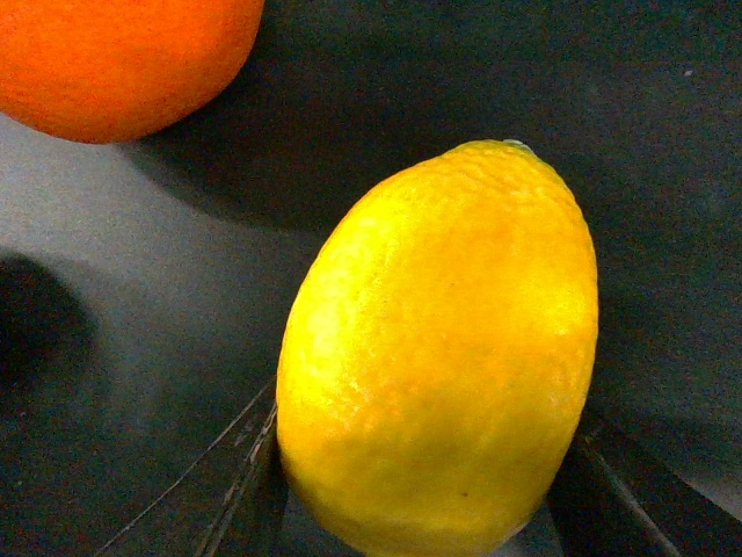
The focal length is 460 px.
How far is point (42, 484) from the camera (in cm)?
13.1
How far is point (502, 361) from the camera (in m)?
0.064
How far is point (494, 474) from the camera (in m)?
0.065
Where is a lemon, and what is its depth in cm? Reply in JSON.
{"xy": [442, 333], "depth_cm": 6.4}
